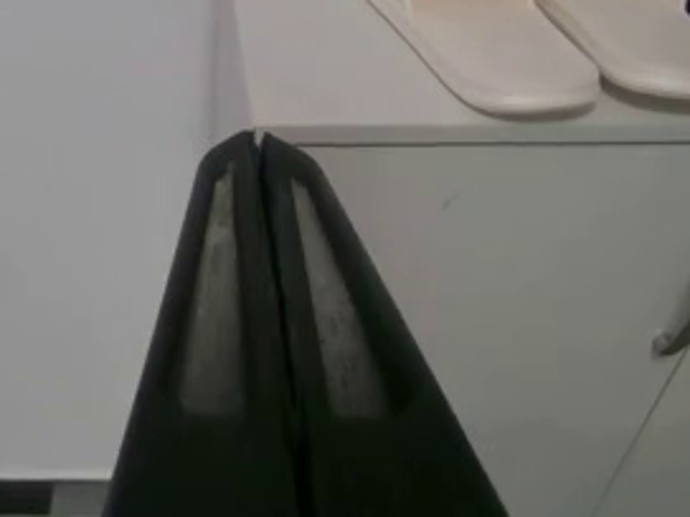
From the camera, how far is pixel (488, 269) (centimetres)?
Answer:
About 36.0 centimetres from the camera.
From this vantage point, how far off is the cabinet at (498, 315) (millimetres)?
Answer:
It's 381 millimetres away.
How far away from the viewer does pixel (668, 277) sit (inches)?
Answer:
About 15.2 inches.
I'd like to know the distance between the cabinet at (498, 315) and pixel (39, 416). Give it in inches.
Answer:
19.4 inches
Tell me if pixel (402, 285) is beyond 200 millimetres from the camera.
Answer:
Yes
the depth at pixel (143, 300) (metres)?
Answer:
The depth is 0.641 metres.
